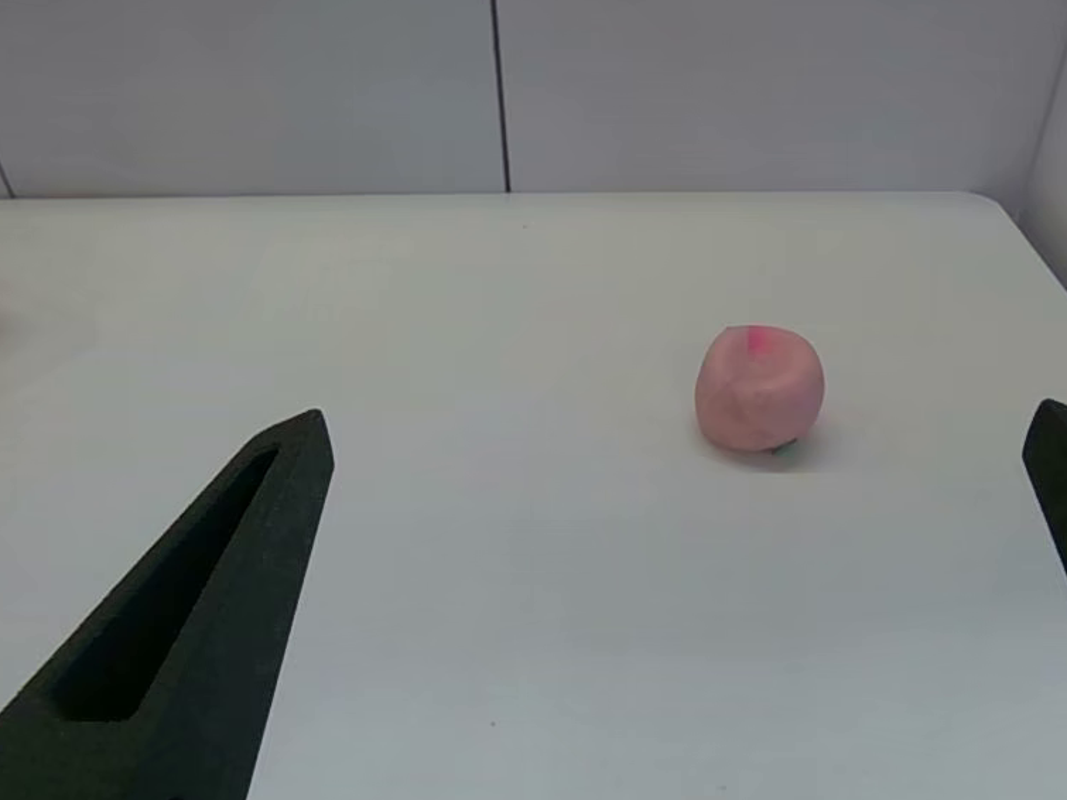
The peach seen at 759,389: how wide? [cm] 5.7 cm, roughly.
